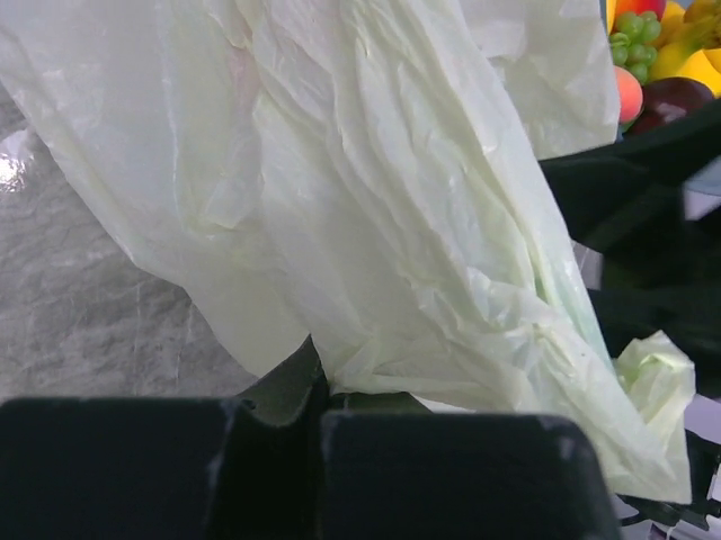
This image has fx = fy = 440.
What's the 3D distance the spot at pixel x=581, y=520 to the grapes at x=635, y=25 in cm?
approx. 52.7cm

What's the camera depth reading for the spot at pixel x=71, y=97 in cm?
approx. 21.1cm

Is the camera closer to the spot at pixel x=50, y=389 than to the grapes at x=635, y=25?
yes

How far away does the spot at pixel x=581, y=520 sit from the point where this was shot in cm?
approx. 3.0cm

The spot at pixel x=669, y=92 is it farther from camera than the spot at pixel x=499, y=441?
yes

